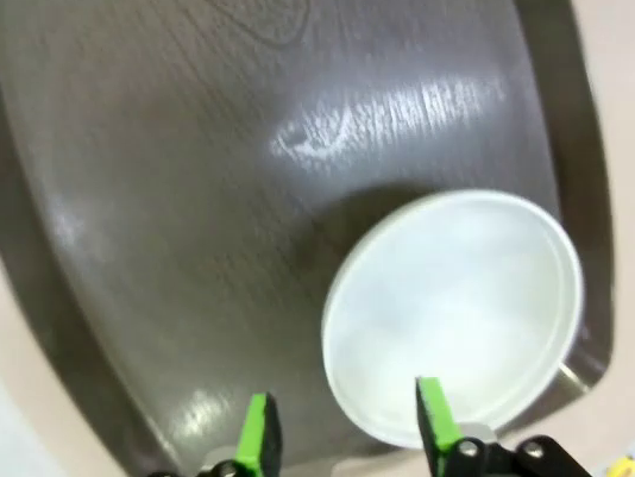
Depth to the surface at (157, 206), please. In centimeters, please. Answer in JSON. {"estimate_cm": 18.1}
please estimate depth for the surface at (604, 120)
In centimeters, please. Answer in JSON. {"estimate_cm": 20.1}
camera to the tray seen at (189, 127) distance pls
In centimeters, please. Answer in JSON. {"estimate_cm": 17.4}
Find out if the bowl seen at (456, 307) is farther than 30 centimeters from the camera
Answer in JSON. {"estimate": false}
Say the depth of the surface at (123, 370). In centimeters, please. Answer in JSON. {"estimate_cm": 20.0}
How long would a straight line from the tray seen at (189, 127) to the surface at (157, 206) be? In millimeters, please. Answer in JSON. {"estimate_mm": 37}
